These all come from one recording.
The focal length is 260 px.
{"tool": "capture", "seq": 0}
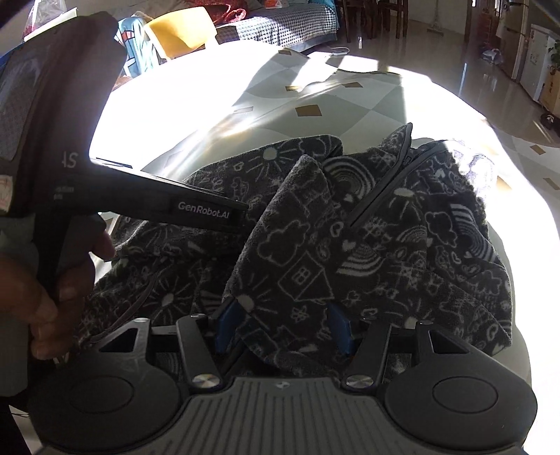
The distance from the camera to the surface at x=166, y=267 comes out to 0.22 m.
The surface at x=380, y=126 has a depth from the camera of 0.38 m.
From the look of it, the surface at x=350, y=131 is 0.37 m from the camera.
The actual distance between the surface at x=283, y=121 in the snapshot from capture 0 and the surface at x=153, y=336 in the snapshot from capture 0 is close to 0.42 m.
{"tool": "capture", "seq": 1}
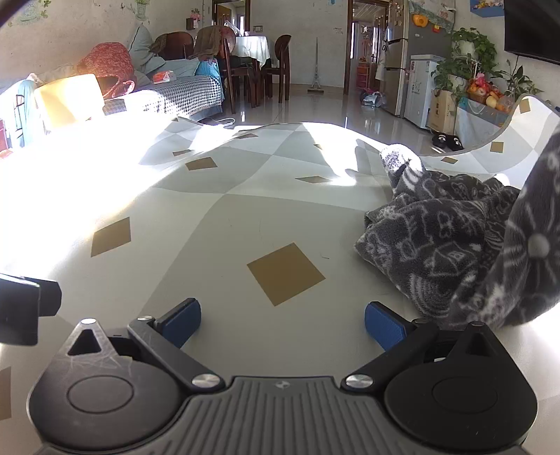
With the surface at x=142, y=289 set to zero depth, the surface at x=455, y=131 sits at 1.31 m.
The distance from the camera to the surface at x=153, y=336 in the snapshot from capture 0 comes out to 0.08 m.
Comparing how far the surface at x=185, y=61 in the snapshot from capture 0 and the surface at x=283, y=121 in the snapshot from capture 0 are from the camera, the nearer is the surface at x=283, y=121 in the snapshot from capture 0.
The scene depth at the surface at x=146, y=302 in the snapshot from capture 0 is 0.20 m.
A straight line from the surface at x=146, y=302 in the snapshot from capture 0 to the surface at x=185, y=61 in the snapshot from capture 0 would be 0.68 m long.
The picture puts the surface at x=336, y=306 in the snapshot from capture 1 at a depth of 0.13 m.
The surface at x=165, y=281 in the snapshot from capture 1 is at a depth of 0.15 m.
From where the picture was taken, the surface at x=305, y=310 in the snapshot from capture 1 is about 0.13 m away.
